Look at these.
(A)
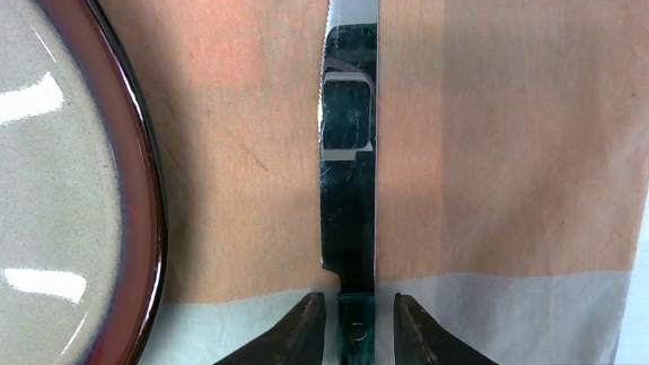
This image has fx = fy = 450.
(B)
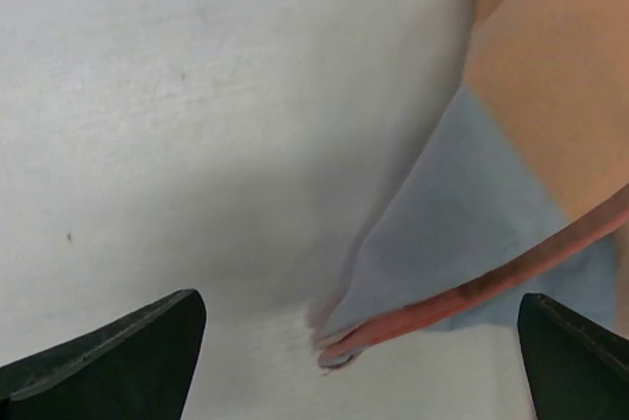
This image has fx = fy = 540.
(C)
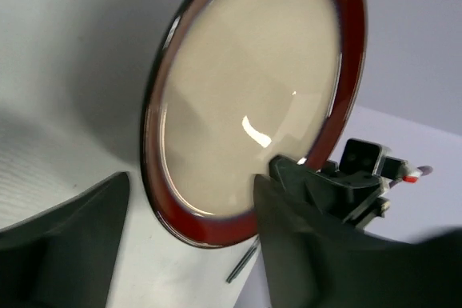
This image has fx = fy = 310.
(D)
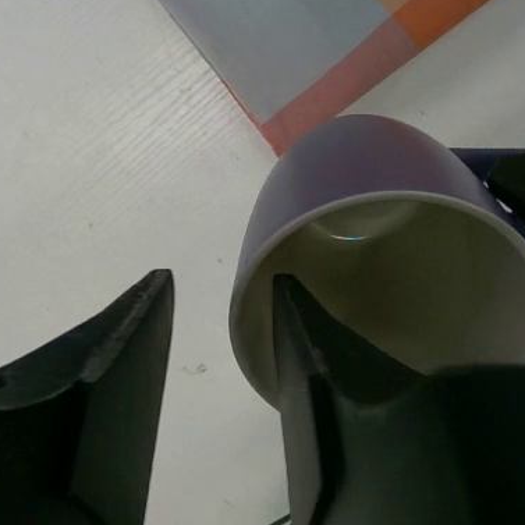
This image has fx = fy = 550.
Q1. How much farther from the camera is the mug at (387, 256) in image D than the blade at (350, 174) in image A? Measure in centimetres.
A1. 6.4cm.

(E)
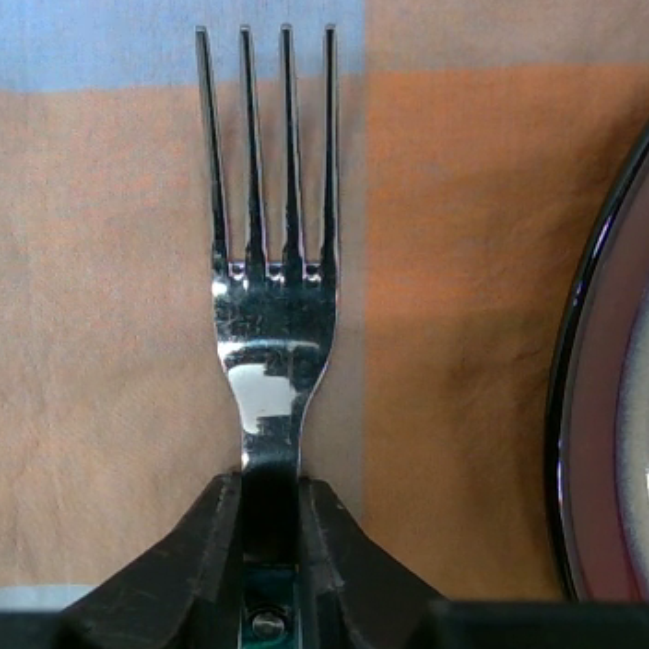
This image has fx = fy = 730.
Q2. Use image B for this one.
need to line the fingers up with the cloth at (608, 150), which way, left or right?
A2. Right.

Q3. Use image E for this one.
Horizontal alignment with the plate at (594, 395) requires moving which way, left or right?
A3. Right.

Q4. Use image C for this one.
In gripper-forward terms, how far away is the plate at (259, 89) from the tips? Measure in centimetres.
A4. ~9.5cm.

